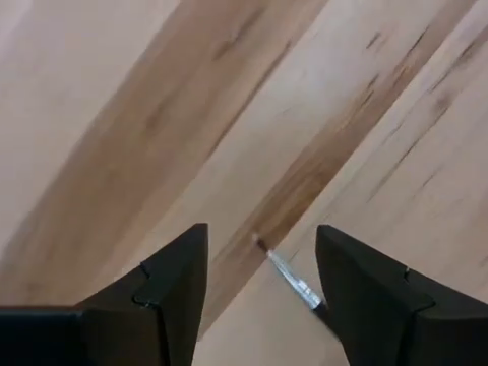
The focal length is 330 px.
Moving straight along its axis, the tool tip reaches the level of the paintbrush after 2.0 cm.
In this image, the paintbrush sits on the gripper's right.
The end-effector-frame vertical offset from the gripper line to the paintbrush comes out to 4.1 cm down.
